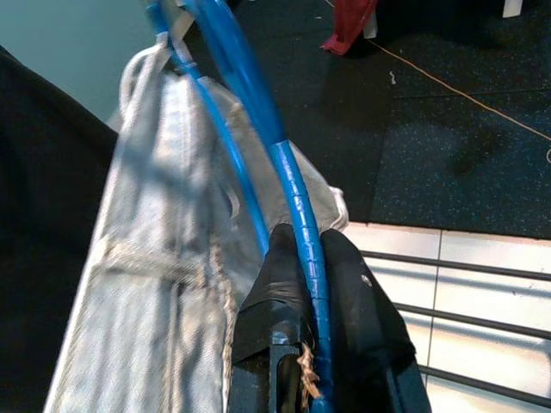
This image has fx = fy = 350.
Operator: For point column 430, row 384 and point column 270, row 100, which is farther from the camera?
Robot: That would be point column 430, row 384.
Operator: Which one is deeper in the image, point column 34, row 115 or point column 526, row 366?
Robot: Point column 526, row 366 is farther.
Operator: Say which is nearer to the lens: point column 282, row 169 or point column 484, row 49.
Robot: point column 282, row 169
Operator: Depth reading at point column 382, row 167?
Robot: 101.1 centimeters or so.
